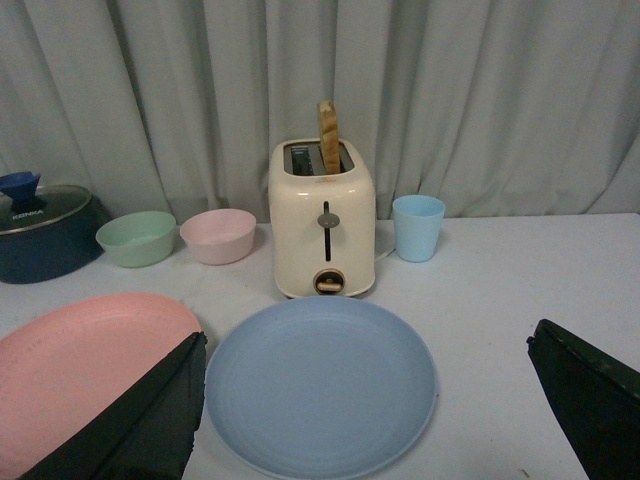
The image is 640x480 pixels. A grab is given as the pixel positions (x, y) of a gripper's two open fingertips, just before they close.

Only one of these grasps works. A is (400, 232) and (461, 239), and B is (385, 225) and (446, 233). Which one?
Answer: B

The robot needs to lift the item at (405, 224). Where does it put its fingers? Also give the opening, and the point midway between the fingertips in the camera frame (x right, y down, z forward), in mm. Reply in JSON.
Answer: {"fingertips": [[390, 229], [447, 230]], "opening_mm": 84, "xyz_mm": [145, -23, 590]}

